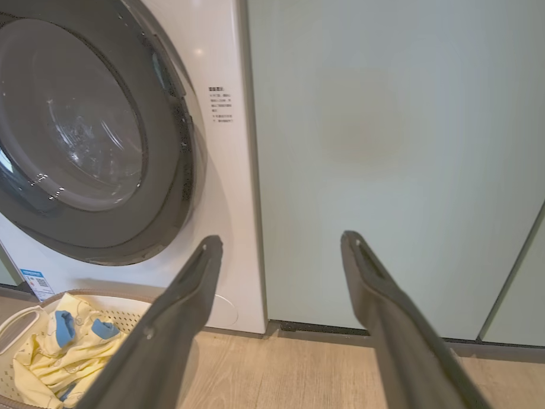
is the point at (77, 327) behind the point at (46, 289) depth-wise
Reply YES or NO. NO
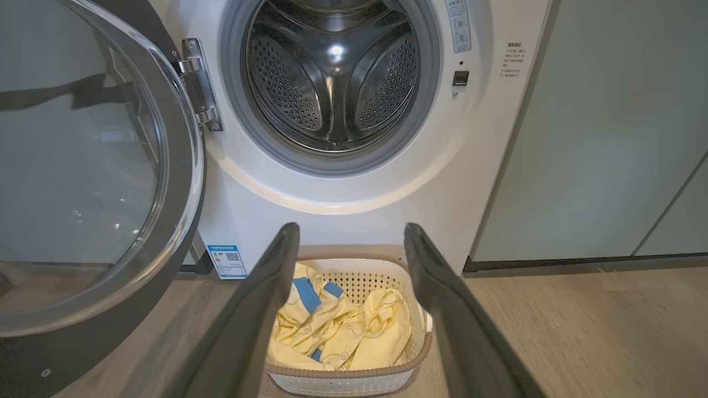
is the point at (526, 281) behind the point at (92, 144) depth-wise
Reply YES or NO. YES
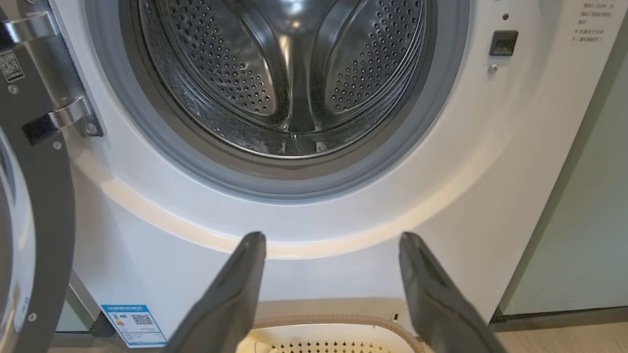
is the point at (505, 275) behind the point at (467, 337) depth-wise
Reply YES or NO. YES
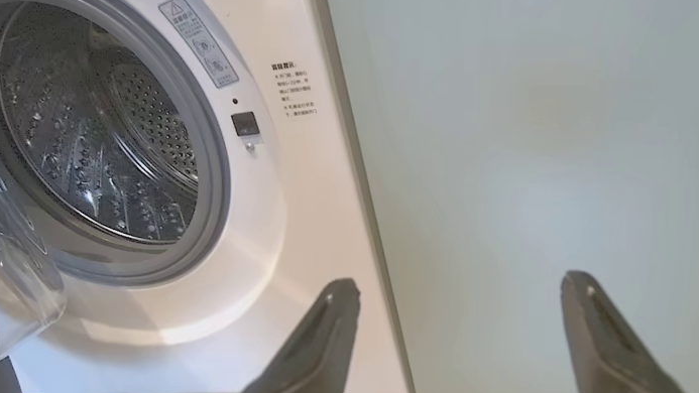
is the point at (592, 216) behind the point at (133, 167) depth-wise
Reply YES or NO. NO
